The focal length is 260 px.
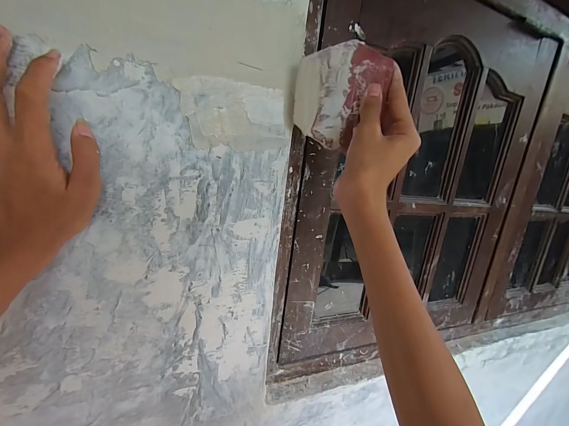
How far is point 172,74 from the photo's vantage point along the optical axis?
0.823ft

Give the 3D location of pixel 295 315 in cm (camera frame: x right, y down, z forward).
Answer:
(1.6, 16.4, 41.6)

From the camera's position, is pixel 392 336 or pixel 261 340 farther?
pixel 261 340

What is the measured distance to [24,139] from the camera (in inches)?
7.56

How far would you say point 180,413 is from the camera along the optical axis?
13.32 inches

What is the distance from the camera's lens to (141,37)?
0.235 metres

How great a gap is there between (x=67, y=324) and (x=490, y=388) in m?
0.915

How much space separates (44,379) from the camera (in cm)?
26.8

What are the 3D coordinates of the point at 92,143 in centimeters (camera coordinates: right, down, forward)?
(-16.3, -5.9, 22.4)

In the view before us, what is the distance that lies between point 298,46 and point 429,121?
324 mm

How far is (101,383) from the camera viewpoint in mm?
291

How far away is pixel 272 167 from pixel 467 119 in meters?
0.378

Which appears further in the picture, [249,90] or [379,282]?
[249,90]

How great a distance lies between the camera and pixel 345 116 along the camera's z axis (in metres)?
0.283

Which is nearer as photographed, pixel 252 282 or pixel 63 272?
pixel 63 272

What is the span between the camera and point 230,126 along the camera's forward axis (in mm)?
284

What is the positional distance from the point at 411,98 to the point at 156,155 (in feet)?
1.236

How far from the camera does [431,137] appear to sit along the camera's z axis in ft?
1.628

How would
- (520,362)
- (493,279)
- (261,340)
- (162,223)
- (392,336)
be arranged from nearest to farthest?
(392,336) → (162,223) → (261,340) → (493,279) → (520,362)

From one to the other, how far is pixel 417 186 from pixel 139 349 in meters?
0.523

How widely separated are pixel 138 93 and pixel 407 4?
1.199ft

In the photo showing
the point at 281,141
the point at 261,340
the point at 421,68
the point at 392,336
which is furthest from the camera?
the point at 421,68

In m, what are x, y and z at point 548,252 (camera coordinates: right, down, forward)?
(0.691, 0.104, 0.692)
